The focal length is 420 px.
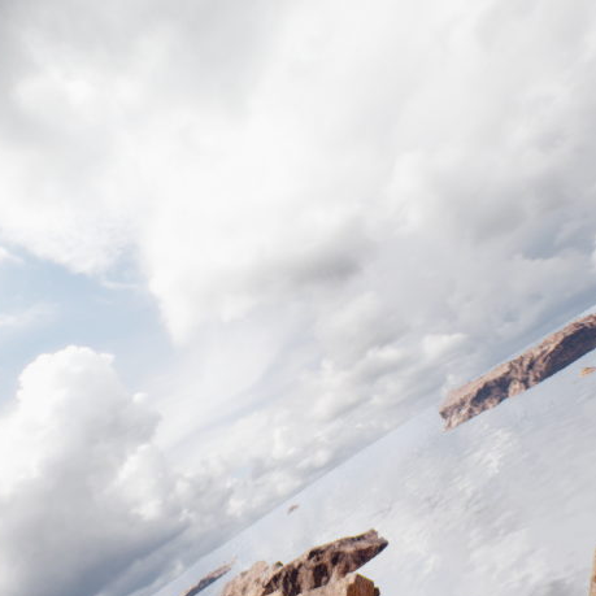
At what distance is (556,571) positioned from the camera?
58.2m

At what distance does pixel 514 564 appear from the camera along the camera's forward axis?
66180 mm

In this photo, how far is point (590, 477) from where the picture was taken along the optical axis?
8045 cm

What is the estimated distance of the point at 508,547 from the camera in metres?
72.5

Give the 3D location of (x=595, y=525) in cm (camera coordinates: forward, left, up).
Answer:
(6400, -4526, -3550)

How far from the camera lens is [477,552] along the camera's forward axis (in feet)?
253

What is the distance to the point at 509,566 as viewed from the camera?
217ft

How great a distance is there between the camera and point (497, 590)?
61.9 m

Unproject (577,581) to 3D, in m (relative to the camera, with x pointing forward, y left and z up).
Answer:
(53.95, -36.38, -37.69)

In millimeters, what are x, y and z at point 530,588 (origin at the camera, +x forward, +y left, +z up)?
(57787, -32707, -41837)

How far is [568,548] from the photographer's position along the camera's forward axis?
6206 centimetres

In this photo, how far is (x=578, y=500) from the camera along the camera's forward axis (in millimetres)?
74294
